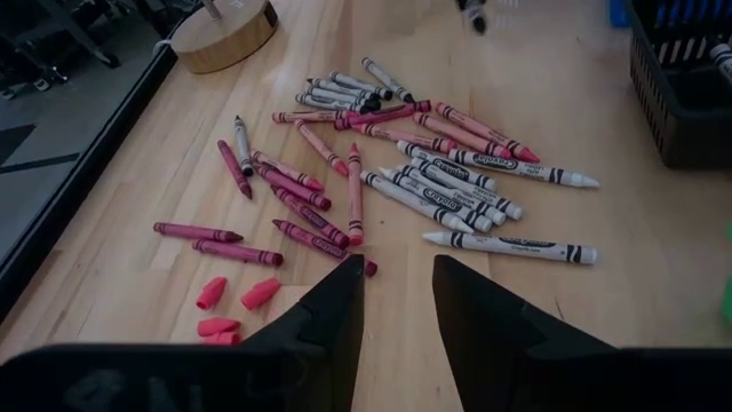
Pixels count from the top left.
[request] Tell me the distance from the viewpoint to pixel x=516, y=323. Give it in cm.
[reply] Looks like 6.6 cm.
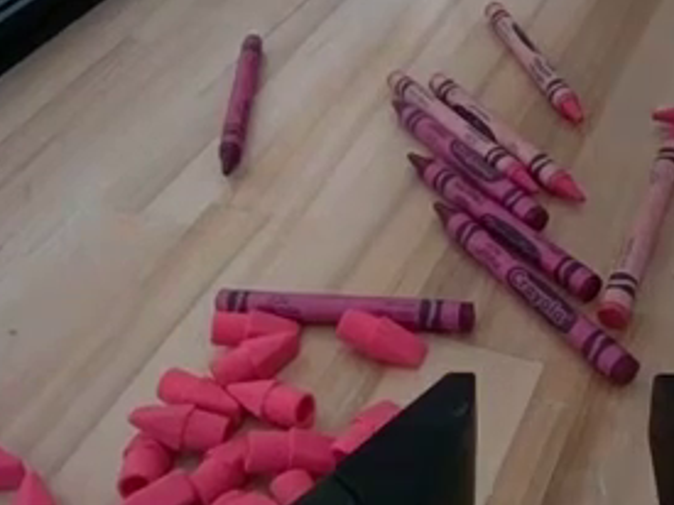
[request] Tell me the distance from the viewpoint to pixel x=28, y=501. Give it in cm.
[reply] Looks like 21.3 cm.
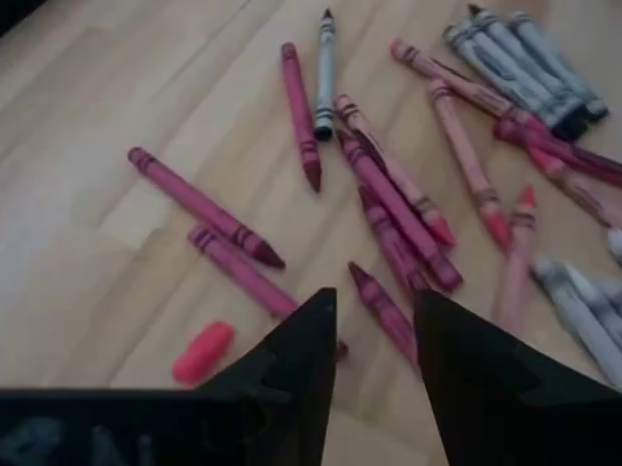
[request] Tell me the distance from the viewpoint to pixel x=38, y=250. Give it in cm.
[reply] Looks like 18.6 cm.
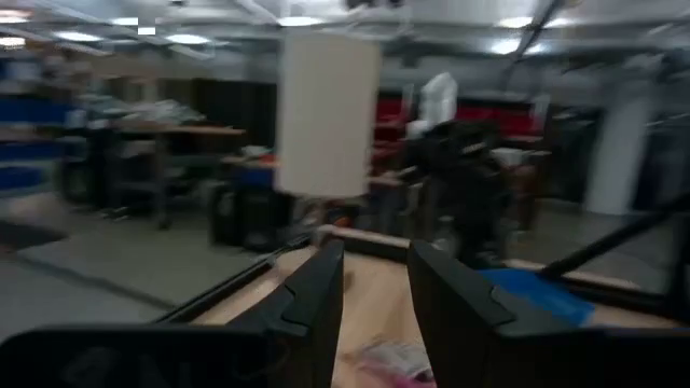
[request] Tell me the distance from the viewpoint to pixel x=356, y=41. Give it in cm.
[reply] Looks like 52.4 cm.
